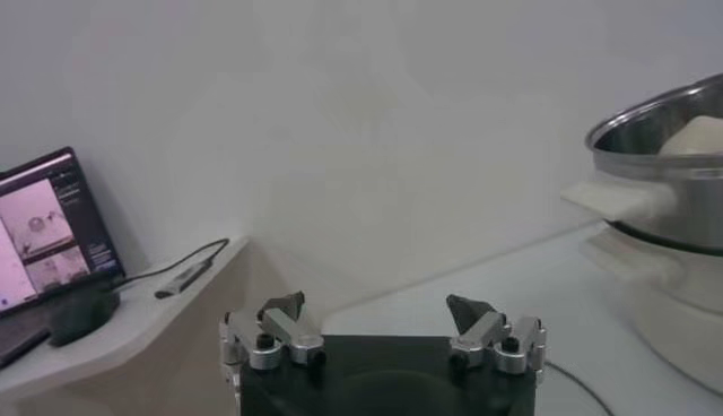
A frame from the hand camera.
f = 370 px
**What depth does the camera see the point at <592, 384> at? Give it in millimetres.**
365

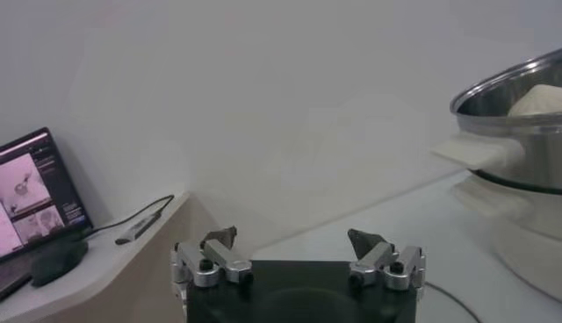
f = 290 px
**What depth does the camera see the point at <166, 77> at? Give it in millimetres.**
611

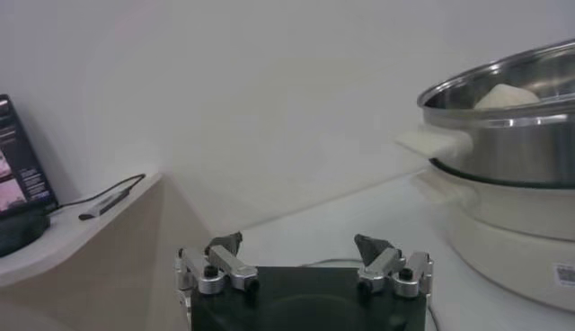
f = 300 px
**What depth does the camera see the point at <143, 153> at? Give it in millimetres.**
658

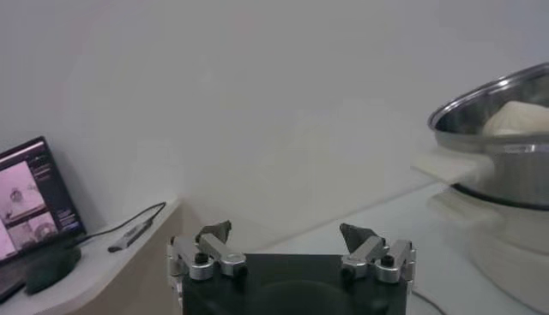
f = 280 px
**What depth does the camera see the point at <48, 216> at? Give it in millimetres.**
646

